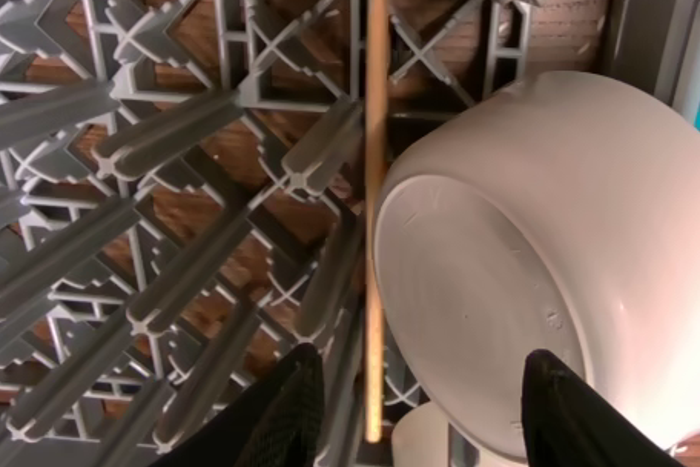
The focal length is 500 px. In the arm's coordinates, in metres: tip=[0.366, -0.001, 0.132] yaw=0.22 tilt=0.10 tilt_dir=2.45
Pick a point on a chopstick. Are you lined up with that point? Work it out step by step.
Chopstick: at (375, 146)
Going straight down, the gripper lands at: (431, 261)
Offset right in the image ≈ -0.025 m
Offset up in the image ≈ 0.012 m
Image right, in the arm's axes = (cos(yaw), sin(yaw)) = (cos(0.22), sin(0.22)) = (0.976, 0.218)
Image up, in the arm's axes = (-sin(yaw), cos(yaw)) = (-0.218, 0.976)
Move = offset right × image right + offset up × image up = -0.025 × (0.976, 0.218) + 0.012 × (-0.218, 0.976) = (-0.027, 0.006) m
Goal = tip + move = (0.366, -0.001) + (-0.027, 0.006) = (0.339, 0.005) m
Distance to move = √((-0.027)² + 0.006²) = 0.028 m
Lined up (within 0.02 m)? 0.028 ≥ 0.02, so no
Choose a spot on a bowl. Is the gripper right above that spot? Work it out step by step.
Bowl: at (624, 269)
Going straight down, the gripper lands at: (431, 261)
Offset right in the image ≈ 0.039 m
Offset up in the image ≈ 0.016 m
Image right, in the arm's axes = (cos(yaw), sin(yaw)) = (cos(0.22), sin(0.22)) = (0.976, 0.218)
Image up, in the arm's axes = (-sin(yaw), cos(yaw)) = (-0.218, 0.976)
Move = offset right × image right + offset up × image up = 0.039 × (0.976, 0.218) + 0.016 × (-0.218, 0.976) = (0.035, 0.024) m
Goal = tip + move = (0.366, -0.001) + (0.035, 0.024) = (0.401, 0.023) m
Distance to move = √(0.035² + 0.024²) = 0.042 m
Lined up (within 0.02 m)? 0.042 ≥ 0.02, so no
